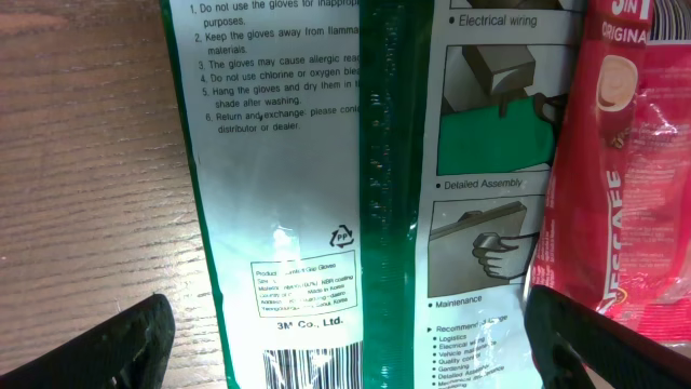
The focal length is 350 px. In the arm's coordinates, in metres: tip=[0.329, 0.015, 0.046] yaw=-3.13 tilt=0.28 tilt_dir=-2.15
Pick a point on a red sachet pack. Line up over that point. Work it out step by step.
Red sachet pack: pixel (612, 254)
Where the gripper would land: (330, 281)
Offset right in the image ≈ 0.085 m
Offset up in the image ≈ 0.015 m
Image right, in the arm's axes = (cos(yaw), sin(yaw)) = (cos(-3.13), sin(-3.13)) = (-1.000, -0.012)
Image up, in the arm's axes = (-sin(yaw), cos(yaw)) = (0.012, -1.000)
Move = offset right × image right + offset up × image up = 0.085 × (-1.000, -0.012) + 0.015 × (0.012, -1.000) = (-0.085, -0.016) m
Goal = tip + move = (0.329, 0.015) + (-0.085, -0.016) = (0.244, -0.001) m
Length of the move = √((-0.085)² + (-0.016)²) = 0.086 m
Lined up before moving (within 0.02 m)? 0.086 ≥ 0.02, so no
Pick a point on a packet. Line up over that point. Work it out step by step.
Packet: pixel (265, 53)
Where the gripper would land: (330, 281)
Offset right in the image ≈ -0.018 m
Offset up in the image ≈ 0.071 m
Image right, in the arm's axes = (cos(yaw), sin(yaw)) = (cos(-3.13), sin(-3.13)) = (-1.000, -0.012)
Image up, in the arm's axes = (-sin(yaw), cos(yaw)) = (0.012, -1.000)
Move = offset right × image right + offset up × image up = -0.018 × (-1.000, -0.012) + 0.071 × (0.012, -1.000) = (0.019, -0.071) m
Goal = tip + move = (0.329, 0.015) + (0.019, -0.071) = (0.348, -0.056) m
Length of the move = √(0.019² + (-0.071)²) = 0.073 m
Lined up before moving (within 0.02 m)? 0.073 ≥ 0.02, so no
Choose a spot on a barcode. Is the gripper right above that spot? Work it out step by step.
Barcode: pixel (325, 367)
Where the gripper would land: (330, 281)
Offset right in the image ≈ 0.000 m
Offset up in the image ≈ -0.037 m
Image right, in the arm's axes = (cos(yaw), sin(yaw)) = (cos(-3.13), sin(-3.13)) = (-1.000, -0.012)
Image up, in the arm's axes = (-sin(yaw), cos(yaw)) = (0.012, -1.000)
Move = offset right × image right + offset up × image up = 0.000 × (-1.000, -0.012) + (-0.037) × (0.012, -1.000) = (0.000, 0.037) m
Goal = tip + move = (0.329, 0.015) + (0.000, 0.037) = (0.329, 0.052) m
Length of the move = √(0.000² + 0.037²) = 0.037 m
Lined up (within 0.02 m)? 0.037 ≥ 0.02, so no
